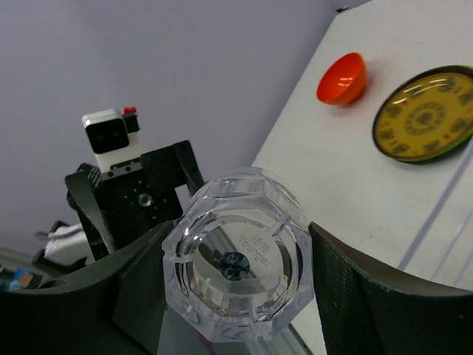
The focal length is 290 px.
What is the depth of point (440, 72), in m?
0.41
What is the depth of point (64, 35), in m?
0.66
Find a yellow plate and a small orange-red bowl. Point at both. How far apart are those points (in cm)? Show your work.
Yellow plate: pixel (424, 120), depth ≈ 41.2 cm
Small orange-red bowl: pixel (337, 81), depth ≈ 61.1 cm
Gap in the image plane ≈ 13.7 cm
Depth gap = 61.1 − 41.2 = 19.9 cm
Total distance = √(gap in the image plane² + depth gap²) = √(13.7² + 19.9²) = 24.2 cm
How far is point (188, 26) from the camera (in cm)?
74.8
